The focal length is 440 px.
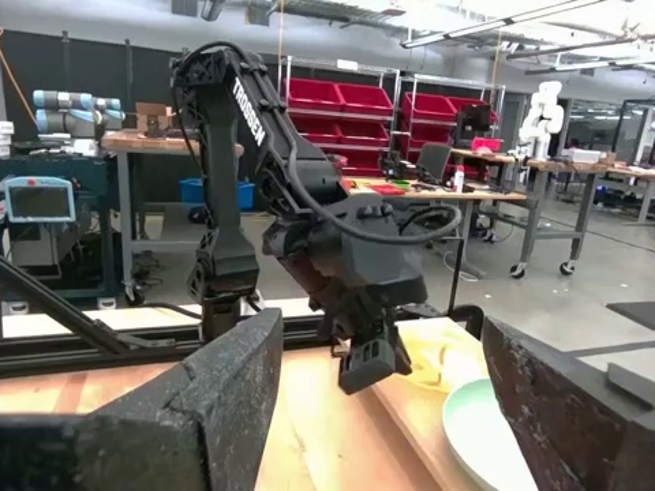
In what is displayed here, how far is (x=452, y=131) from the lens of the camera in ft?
13.465

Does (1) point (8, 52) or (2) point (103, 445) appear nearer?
(2) point (103, 445)

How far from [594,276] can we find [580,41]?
3.098 metres

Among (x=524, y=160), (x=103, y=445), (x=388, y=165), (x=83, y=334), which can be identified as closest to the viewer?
(x=103, y=445)

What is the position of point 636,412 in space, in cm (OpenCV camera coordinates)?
(4.1, 2.2, 5.8)

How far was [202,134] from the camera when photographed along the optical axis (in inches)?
22.10

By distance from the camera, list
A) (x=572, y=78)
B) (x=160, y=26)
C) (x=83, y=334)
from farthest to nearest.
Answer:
1. (x=572, y=78)
2. (x=160, y=26)
3. (x=83, y=334)

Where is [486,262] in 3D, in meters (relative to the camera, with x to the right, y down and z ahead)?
(1.359, 0.146, 3.748)

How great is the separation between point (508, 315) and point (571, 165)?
1.239m

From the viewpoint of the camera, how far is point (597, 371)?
7.1 cm

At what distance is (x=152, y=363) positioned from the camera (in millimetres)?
592

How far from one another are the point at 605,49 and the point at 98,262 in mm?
5784

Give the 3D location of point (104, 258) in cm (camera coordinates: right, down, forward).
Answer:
(-125.3, 7.3, 248.0)

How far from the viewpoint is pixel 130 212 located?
7.983ft

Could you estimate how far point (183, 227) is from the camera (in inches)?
120.68

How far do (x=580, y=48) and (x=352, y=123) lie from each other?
10.408ft

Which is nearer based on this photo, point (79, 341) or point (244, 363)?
point (244, 363)

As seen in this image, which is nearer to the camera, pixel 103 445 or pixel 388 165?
pixel 103 445

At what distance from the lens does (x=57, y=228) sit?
7.660ft

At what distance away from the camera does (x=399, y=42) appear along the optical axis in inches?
207.72

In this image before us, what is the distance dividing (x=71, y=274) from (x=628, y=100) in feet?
20.020

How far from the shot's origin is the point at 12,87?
357.8 cm

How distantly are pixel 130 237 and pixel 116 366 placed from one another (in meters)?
2.084
